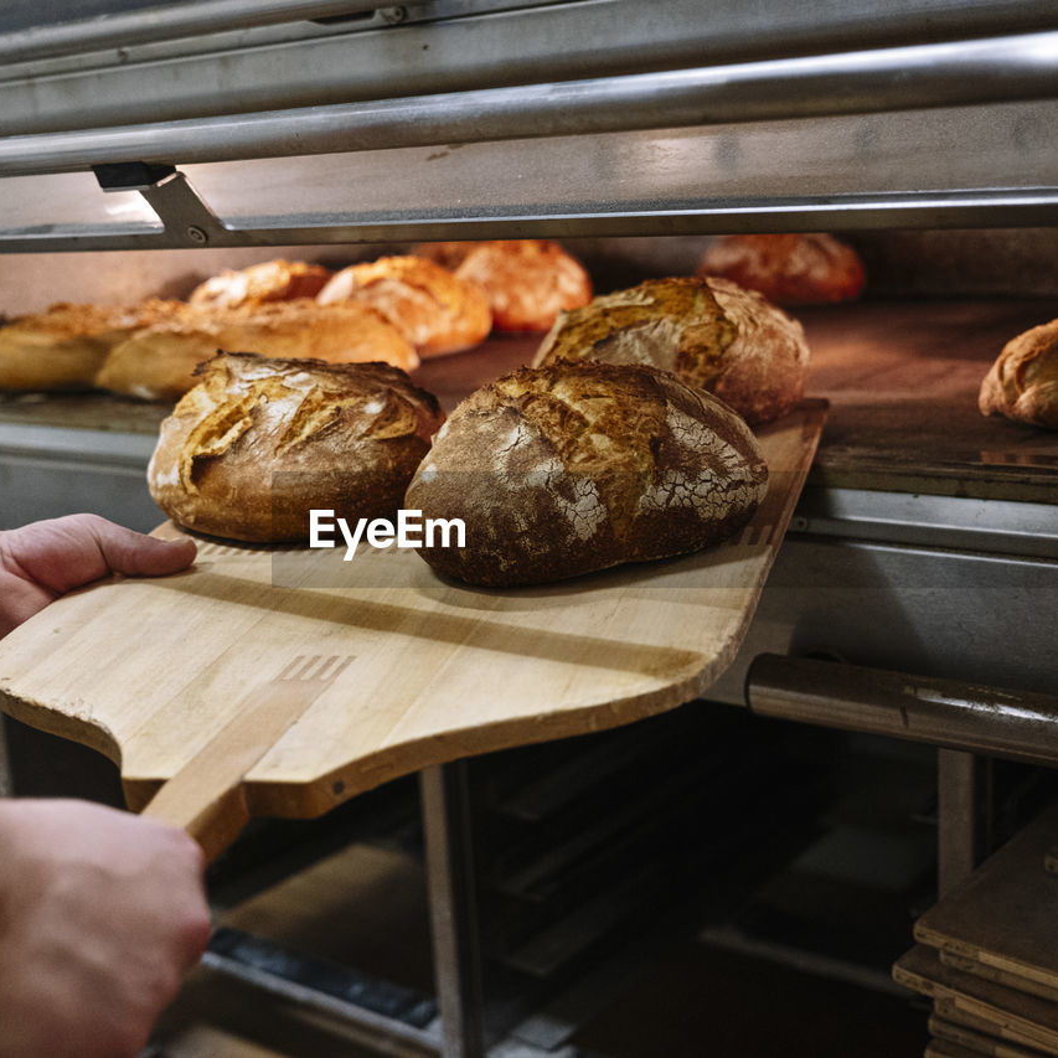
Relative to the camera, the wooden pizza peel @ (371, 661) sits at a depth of 102.1 centimetres.
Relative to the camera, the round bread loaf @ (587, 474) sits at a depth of 108.2 centimetres.
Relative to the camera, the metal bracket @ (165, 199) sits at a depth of 121.7 centimetres.
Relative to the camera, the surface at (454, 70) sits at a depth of 117.4 centimetres.
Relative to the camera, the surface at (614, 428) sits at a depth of 110.3 centimetres.
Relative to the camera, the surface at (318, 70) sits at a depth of 123.4 centimetres.
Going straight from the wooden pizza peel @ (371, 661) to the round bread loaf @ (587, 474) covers 18.0 centimetres.
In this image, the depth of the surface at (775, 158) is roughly 104.0 centimetres.
